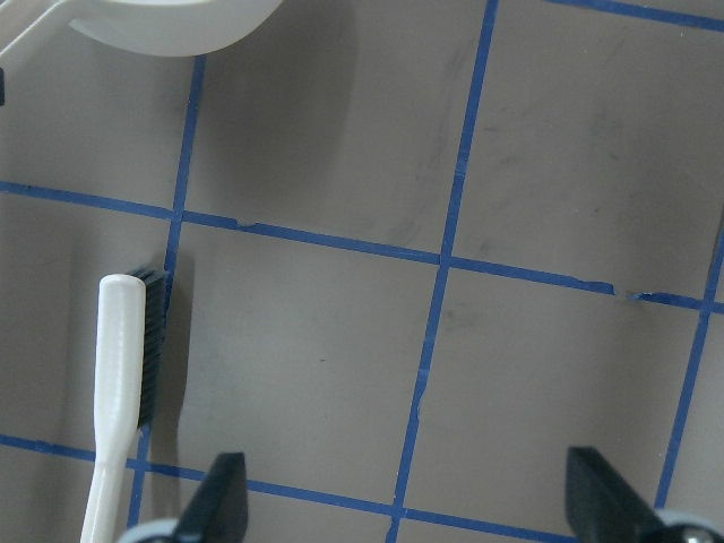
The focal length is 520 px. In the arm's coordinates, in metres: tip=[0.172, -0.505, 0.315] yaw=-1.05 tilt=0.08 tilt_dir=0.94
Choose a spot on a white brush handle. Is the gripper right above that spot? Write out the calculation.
White brush handle: at (121, 296)
Where the gripper would land: (390, 327)
Error right in the picture ~ -0.216 m
Error up in the picture ~ 0.035 m
Picture right, in the arm's axes = (cos(yaw), sin(yaw)) = (cos(-1.05), sin(-1.05)) = (0.498, -0.867)
Picture up, in the arm's axes = (-sin(yaw), cos(yaw)) = (0.867, 0.498)
Move = error right * picture right + error up * picture up = -0.216 * (0.498, -0.867) + 0.035 * (0.867, 0.498) = (-0.077, 0.205) m
Target = tip + move = (0.172, -0.505) + (-0.077, 0.205) = (0.095, -0.300) m
Length of the move = sqrt((-0.077)**2 + 0.205**2) = 0.219 m
Lined up (within 0.02 m)? 0.219 >= 0.02, so no
